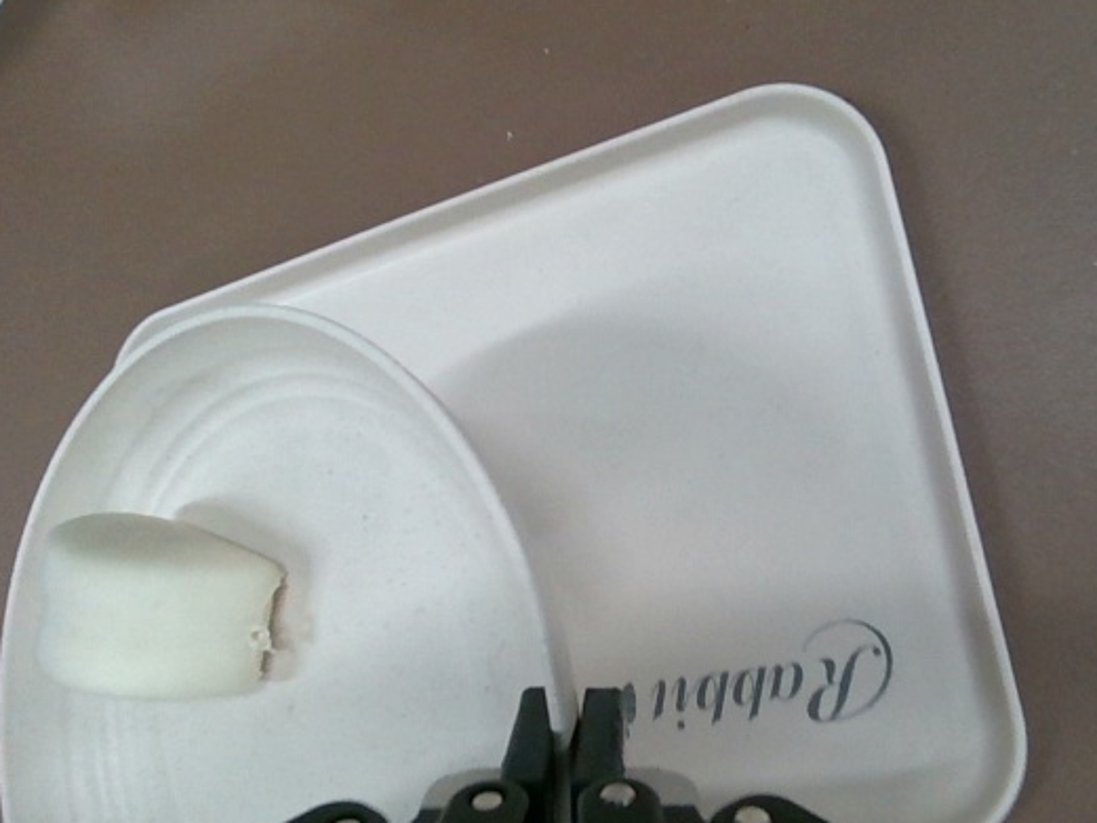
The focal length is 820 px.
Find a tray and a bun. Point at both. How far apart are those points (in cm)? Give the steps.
Tray: at (788, 352), depth ≈ 24.1 cm
Bun: at (156, 605), depth ≈ 17.6 cm
Gap across the image ≈ 16.2 cm
Depth gap = 24.1 - 17.6 = 6.5 cm
Straight-line distance = √(gap across the image² + depth gap²) = √(16.2² + 6.5²) = 17.5 cm
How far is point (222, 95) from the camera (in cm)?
33.2
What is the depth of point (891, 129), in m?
0.237
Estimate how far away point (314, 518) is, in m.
0.181
